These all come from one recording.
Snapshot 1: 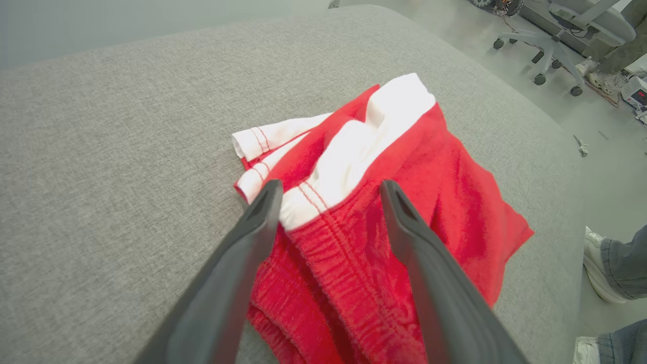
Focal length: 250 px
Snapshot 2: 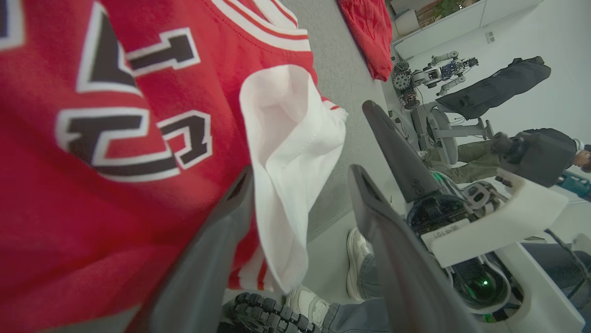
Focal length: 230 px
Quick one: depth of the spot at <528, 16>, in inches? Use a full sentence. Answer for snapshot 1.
The spot at <528, 16> appears at a camera distance of 70.2 inches.
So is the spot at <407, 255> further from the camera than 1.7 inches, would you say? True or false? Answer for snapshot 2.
True.
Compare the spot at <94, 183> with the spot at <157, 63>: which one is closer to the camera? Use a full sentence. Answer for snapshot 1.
Depth-wise, of the spot at <94, 183> and the spot at <157, 63>, the nearer is the spot at <94, 183>.
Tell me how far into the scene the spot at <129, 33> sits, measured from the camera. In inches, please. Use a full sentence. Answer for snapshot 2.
Looking through the camera, the spot at <129, 33> is about 2.8 inches away.
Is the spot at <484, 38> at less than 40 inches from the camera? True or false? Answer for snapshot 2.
False.
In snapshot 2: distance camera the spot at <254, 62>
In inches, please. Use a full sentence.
Relative to the camera, the spot at <254, 62> sits at a depth of 5.4 inches.
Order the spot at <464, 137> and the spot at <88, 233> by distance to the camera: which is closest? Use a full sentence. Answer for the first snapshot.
For the spot at <464, 137> versus the spot at <88, 233>, closer to the camera is the spot at <88, 233>.
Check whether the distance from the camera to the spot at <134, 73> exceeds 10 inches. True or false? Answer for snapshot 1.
False.
